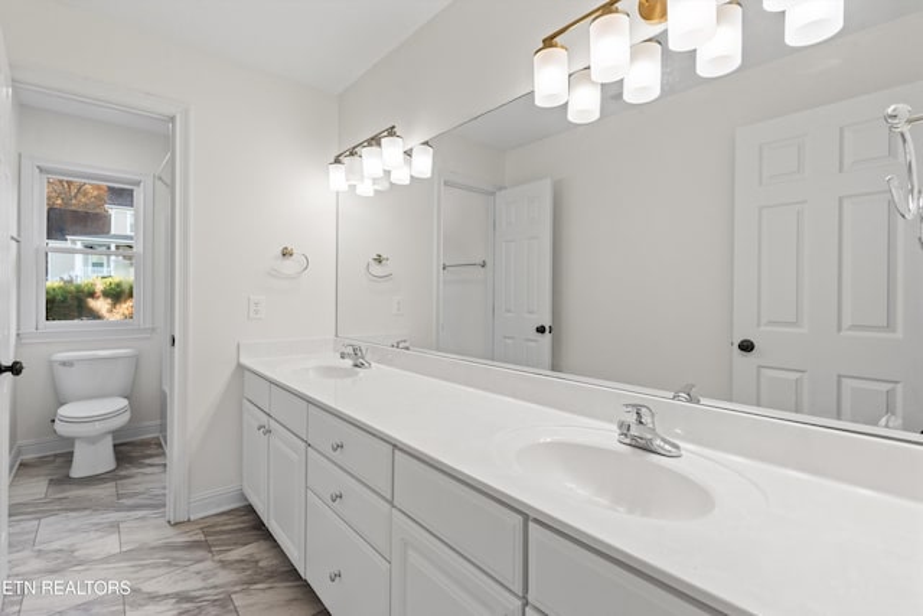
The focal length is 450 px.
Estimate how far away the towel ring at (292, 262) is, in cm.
245.1
